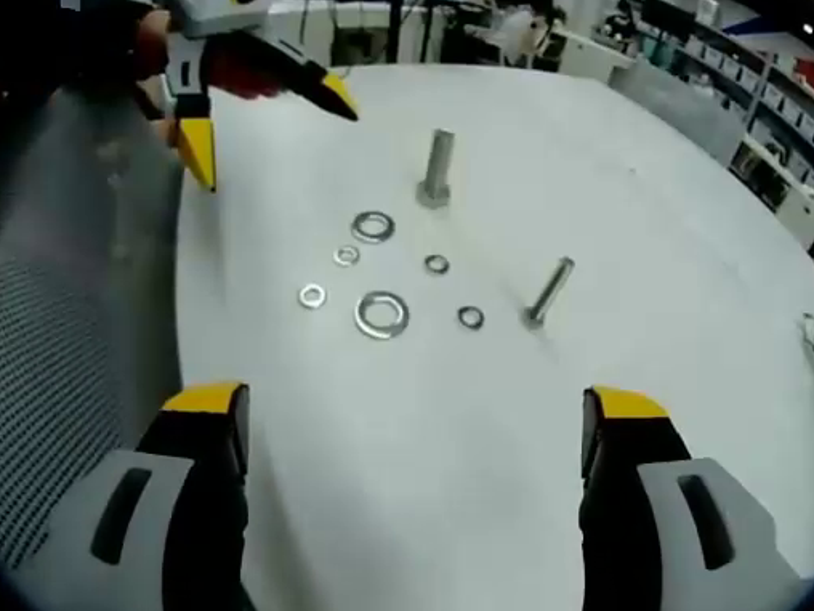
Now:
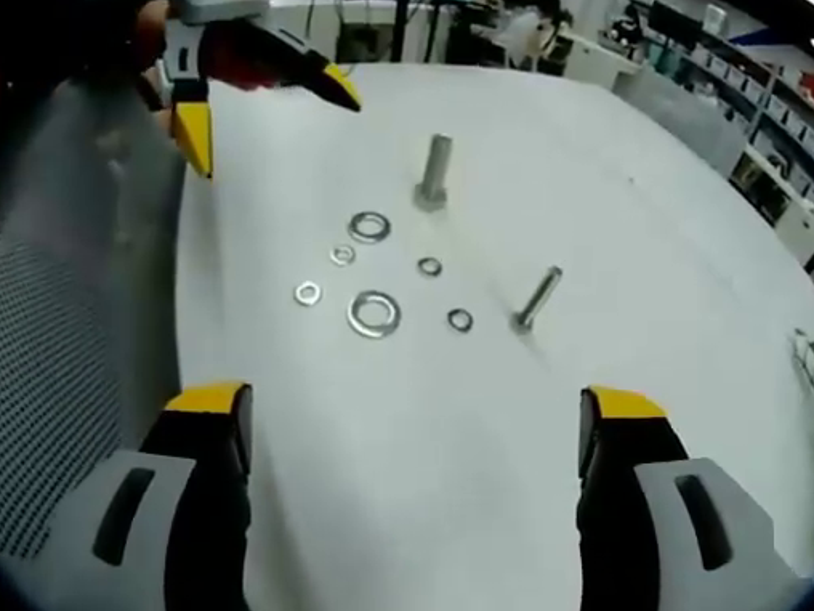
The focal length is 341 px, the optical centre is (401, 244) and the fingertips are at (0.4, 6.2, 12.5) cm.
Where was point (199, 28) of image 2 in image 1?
[200, 41]
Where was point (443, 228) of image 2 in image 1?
[447, 225]
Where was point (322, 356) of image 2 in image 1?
[330, 360]
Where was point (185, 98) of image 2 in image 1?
[188, 114]
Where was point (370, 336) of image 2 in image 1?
[378, 337]
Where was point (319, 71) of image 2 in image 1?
[318, 81]
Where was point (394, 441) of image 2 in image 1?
[407, 444]
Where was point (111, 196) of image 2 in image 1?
[110, 207]
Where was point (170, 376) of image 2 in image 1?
[172, 384]
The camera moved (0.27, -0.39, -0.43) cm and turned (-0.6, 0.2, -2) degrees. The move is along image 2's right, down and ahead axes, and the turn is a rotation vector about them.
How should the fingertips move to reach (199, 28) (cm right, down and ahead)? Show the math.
Same point in image 1: (200, 41)
Lens distortion: too large to triangulate
Depth by eye ≈ 17.3 cm
Right of the camera ≈ -14.3 cm
Down from the camera ≈ -15.2 cm
Offset = (right, down, depth) - fingertips = (-14.3, -15.2, 17.3) - (0.4, 6.2, 12.5) = (-14.7, -21.4, 4.8) cm
Between the fingers? no
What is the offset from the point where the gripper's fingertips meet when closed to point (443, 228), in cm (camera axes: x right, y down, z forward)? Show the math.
Same point in image 1: (447, 225)
Lens distortion: small
With the camera's turn undone = (447, 225) rotated by (0.6, -0.2, 2) degrees = (447, 223)
Shift in y = 223 - 228 = -5 px, too small to triangulate
Depth by eye ≈ 29.5 cm
Right of the camera = (x - centre x) × depth / focal length = (443 - 401) × 29.5 / 341 = 3.6 cm
Down from the camera = (y - centre y) × depth / focal length = (228 - 244) × 29.5 / 341 = -1.4 cm
Offset = (right, down, depth) - fingertips = (3.6, -1.4, 29.5) - (0.4, 6.2, 12.5) = (3.2, -7.6, 17.0) cm
Between the fingers? no
